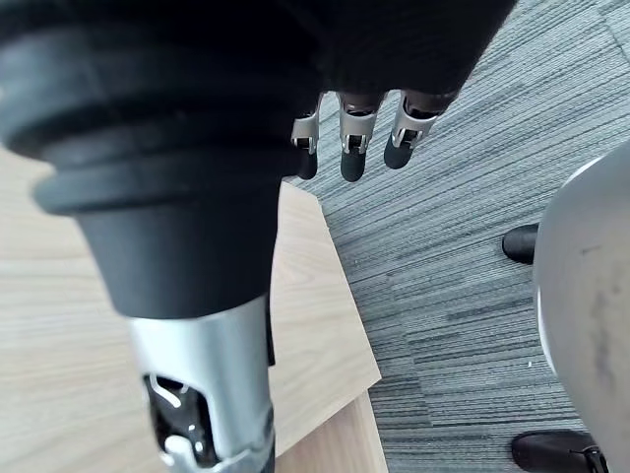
[request] Along the viewing direction, how far away is the point at 432,163? Tell me briefly.
[reply] Approximately 60.6 cm.
[request] So how far away from us is the point at 311,97 in this picture? Tell me briefly.
[reply] 6.2 cm or so.
[request] Would you say the point at 271,302 is behind the point at 473,274, depth-wise, from the camera's view?
[reply] no
